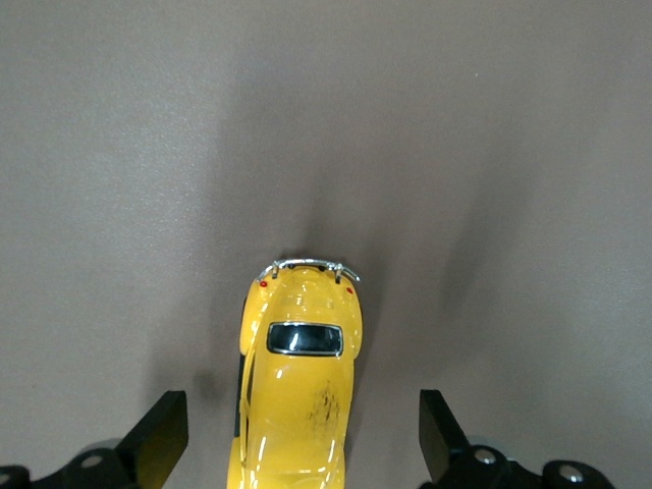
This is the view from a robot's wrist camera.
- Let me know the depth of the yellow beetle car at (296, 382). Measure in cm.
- 13.2 cm.
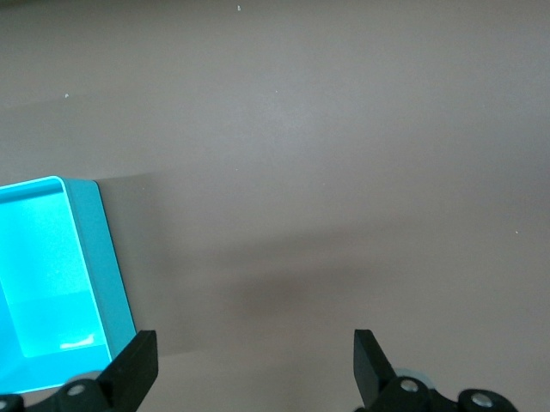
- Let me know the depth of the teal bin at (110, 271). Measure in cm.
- 56.2 cm.
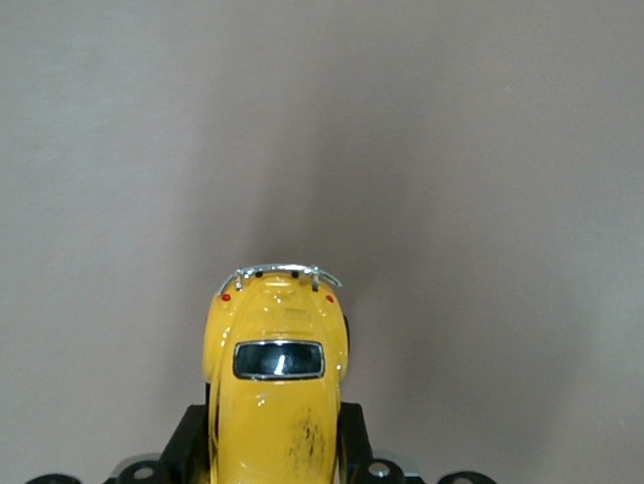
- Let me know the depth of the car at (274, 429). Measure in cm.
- 13.1 cm.
